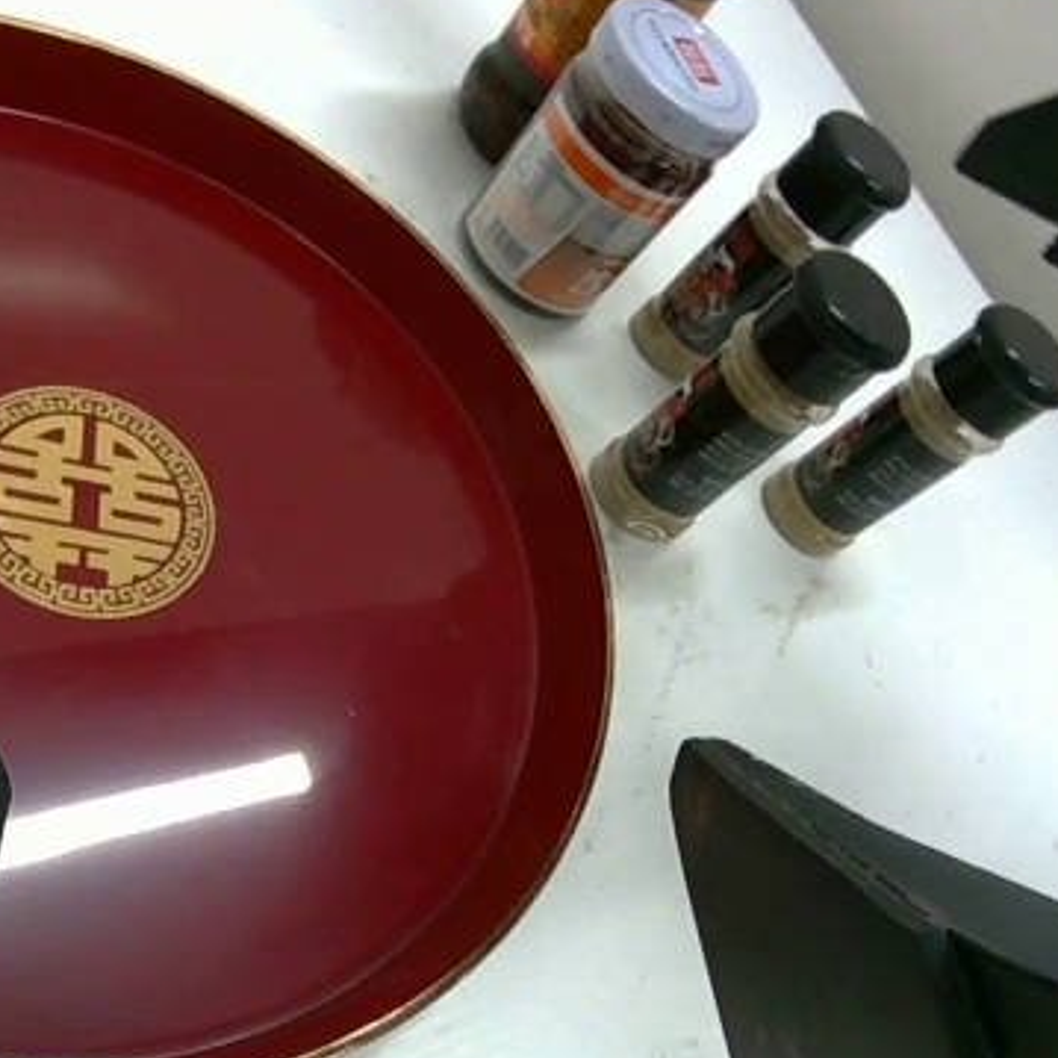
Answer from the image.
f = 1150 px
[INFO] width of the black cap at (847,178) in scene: 1.5 inches
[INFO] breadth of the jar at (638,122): 2.2 inches
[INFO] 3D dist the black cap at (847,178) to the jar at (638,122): 2.9 inches
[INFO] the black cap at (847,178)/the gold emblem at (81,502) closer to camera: the gold emblem
